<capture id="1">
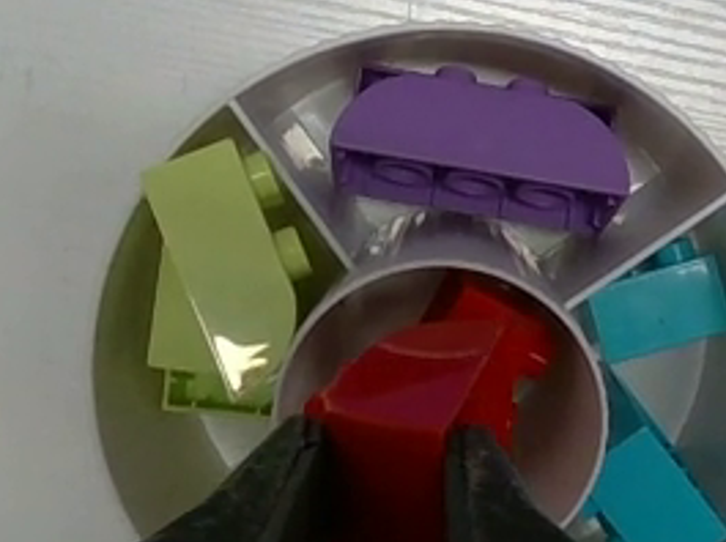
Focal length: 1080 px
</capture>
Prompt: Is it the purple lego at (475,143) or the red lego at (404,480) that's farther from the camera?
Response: The purple lego is the farther one.

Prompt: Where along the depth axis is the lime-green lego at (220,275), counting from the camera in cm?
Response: Somewhere near 20.2 cm.

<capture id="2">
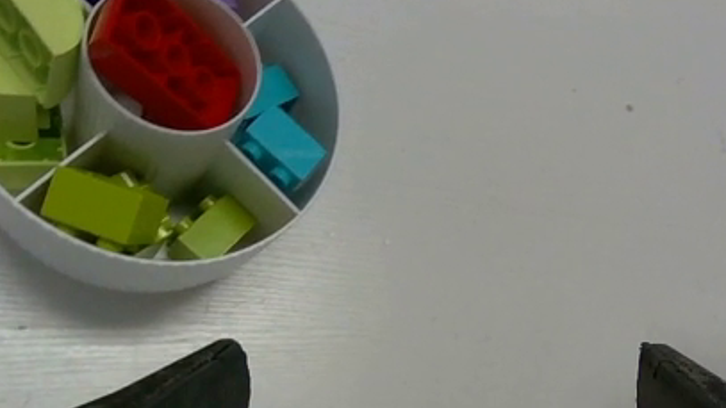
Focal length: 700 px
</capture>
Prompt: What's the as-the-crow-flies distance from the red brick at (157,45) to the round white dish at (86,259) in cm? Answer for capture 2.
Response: It's about 8.5 cm.

